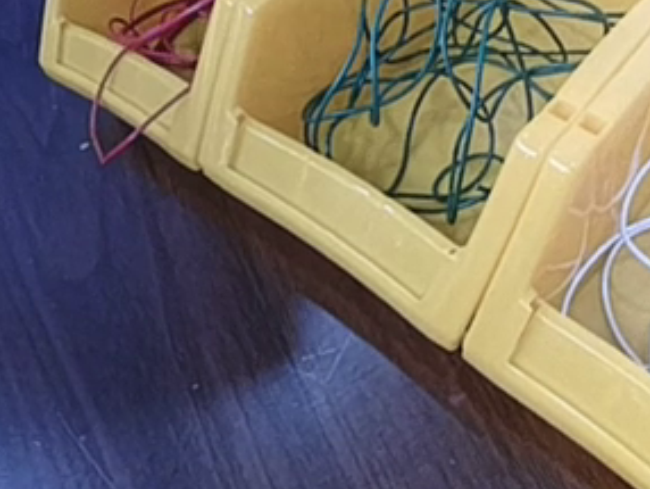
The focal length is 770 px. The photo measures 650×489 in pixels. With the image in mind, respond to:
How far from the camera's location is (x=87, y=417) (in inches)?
10.42

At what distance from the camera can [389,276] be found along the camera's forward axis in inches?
9.40

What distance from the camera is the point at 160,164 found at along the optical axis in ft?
1.082

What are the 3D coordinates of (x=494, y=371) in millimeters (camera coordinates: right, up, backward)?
(49, -36, -218)

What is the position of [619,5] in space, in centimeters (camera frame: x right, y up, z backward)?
(12.3, 9.8, -29.5)

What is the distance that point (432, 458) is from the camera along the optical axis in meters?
0.236

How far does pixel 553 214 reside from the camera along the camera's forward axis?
7.99 inches

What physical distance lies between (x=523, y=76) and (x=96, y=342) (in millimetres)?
204

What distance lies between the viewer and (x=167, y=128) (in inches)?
11.62

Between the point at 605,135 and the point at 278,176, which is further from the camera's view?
the point at 278,176

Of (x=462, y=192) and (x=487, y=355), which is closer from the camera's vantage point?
(x=487, y=355)

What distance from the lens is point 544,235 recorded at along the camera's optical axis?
20.6 cm

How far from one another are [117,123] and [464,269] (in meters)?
0.200

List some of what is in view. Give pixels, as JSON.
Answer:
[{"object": "dark green cables", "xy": [442, 55]}, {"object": "red cables", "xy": [176, 12]}]

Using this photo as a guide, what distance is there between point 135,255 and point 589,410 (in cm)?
18.6

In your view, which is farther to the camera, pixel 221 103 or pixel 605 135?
pixel 221 103

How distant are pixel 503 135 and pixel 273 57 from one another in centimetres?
9.6

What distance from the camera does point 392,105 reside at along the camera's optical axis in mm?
317
